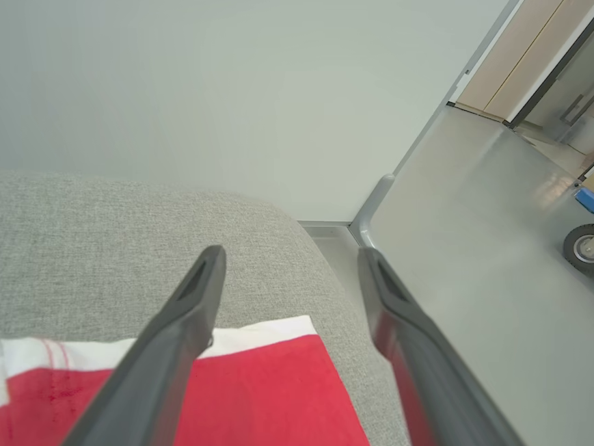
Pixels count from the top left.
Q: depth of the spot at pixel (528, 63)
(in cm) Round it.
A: 303cm.
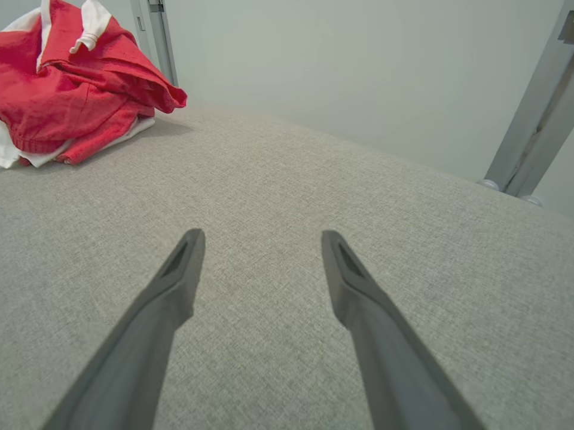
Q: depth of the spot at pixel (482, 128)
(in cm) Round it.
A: 52cm.
